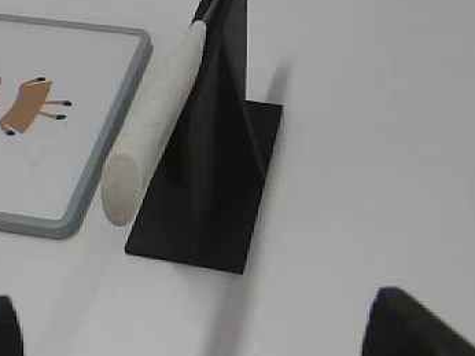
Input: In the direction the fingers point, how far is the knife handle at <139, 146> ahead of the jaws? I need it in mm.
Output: 171 millimeters
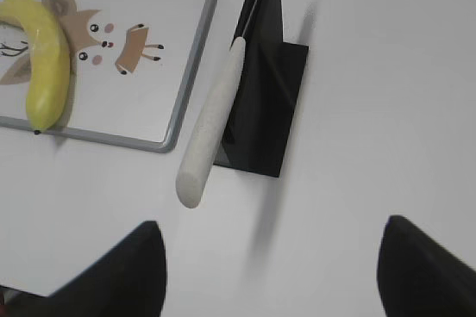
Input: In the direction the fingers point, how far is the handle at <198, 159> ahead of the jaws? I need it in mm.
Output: 154 millimeters
